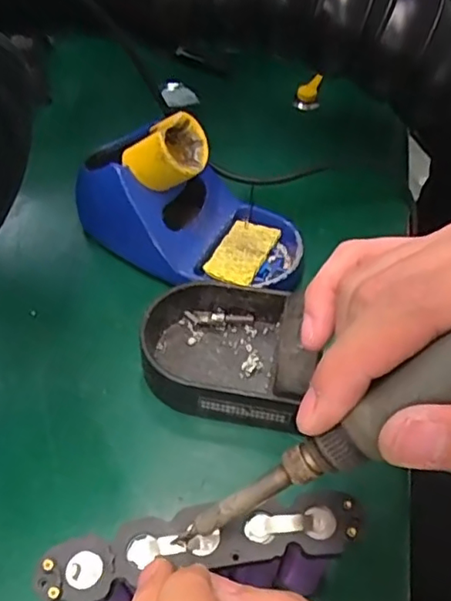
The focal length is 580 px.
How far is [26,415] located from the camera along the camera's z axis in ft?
1.052

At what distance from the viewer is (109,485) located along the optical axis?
29.6 cm

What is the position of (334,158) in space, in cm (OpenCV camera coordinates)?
(9.2, -12.0, 50.7)

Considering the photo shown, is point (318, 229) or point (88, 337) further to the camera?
point (318, 229)

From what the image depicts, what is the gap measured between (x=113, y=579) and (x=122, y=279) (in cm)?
22.3

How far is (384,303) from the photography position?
0.161m

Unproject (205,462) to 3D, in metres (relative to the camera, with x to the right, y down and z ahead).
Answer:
(-0.011, 0.087, 0.307)

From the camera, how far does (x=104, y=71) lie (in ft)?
1.595

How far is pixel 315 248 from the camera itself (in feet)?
1.371

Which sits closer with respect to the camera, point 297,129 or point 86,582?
point 86,582

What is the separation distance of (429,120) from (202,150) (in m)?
0.169

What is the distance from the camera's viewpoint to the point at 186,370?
1.106 feet

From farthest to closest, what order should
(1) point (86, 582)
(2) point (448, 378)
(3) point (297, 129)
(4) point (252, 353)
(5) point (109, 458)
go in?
(3) point (297, 129) → (4) point (252, 353) → (5) point (109, 458) → (1) point (86, 582) → (2) point (448, 378)

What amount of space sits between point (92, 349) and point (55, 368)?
2.5cm

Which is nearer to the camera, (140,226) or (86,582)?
(86,582)

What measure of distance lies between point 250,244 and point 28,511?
0.693 ft

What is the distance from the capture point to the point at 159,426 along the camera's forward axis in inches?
12.58

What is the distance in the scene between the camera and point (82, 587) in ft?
0.648

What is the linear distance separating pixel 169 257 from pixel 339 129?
0.764 feet

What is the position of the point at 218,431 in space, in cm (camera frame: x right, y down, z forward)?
(-0.4, 7.2, 31.7)

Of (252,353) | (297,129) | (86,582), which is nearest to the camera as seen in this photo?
(86,582)

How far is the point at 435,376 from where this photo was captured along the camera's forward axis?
0.159m
